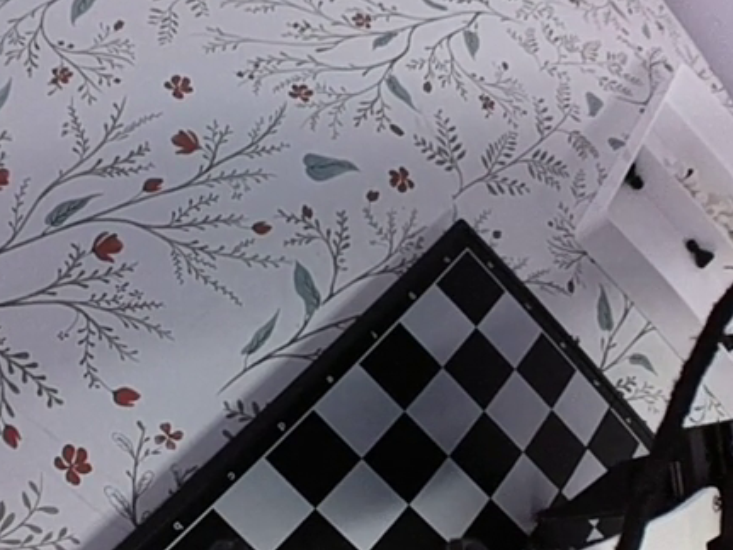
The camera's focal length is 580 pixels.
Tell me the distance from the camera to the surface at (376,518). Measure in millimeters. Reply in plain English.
The surface at (376,518) has a depth from the camera of 246 mm.
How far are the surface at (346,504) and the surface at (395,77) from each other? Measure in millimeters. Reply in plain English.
The real-world distance between the surface at (346,504) and the surface at (395,77) is approximately 268 mm.
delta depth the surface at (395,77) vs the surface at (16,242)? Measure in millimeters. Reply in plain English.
The additional distance from the camera to the surface at (395,77), beyond the surface at (16,242), is 126 mm.
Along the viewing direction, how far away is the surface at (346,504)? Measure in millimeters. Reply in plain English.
The z-distance from the camera to the surface at (346,504) is 244 mm.
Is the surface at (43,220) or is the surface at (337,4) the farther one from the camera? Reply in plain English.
Of the two, the surface at (43,220) and the surface at (337,4), the farther is the surface at (337,4).
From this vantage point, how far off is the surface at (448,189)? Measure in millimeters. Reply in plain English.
The depth of the surface at (448,189) is 351 mm.
